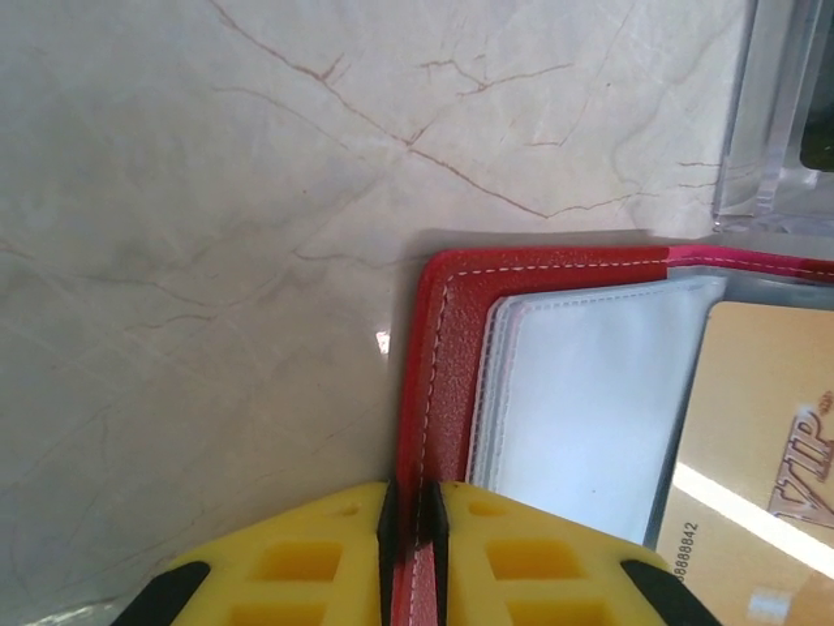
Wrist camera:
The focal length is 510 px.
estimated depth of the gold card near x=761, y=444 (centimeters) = 11.5
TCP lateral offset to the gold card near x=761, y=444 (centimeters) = right 7.9
